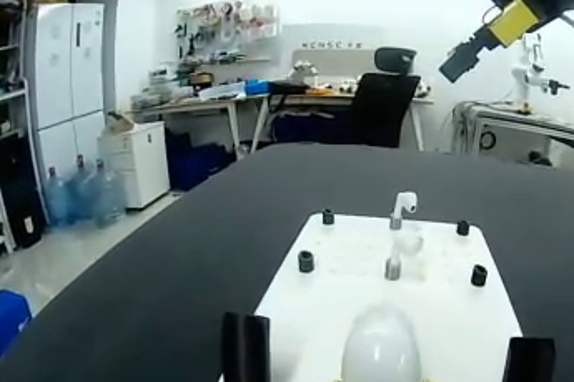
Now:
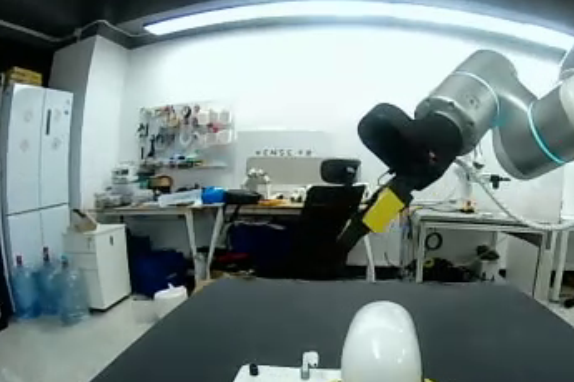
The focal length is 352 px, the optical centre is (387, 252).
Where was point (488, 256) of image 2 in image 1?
[541, 162]
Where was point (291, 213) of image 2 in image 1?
[341, 103]
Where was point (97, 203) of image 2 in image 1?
[134, 105]
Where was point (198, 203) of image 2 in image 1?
[241, 95]
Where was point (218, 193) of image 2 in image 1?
[263, 84]
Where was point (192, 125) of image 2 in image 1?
[234, 21]
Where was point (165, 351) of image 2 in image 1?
[208, 209]
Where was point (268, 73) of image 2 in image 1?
out of view
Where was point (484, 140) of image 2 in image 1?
[544, 45]
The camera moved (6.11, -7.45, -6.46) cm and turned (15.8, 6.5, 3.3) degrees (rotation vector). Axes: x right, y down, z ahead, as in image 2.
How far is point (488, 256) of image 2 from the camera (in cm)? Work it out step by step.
Same point in image 1: (541, 162)
Lens distortion: too large to triangulate
Depth: about 308.8 cm
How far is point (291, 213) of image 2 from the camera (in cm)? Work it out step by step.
Same point in image 1: (341, 103)
Lens distortion: too large to triangulate
Depth: about 254.2 cm
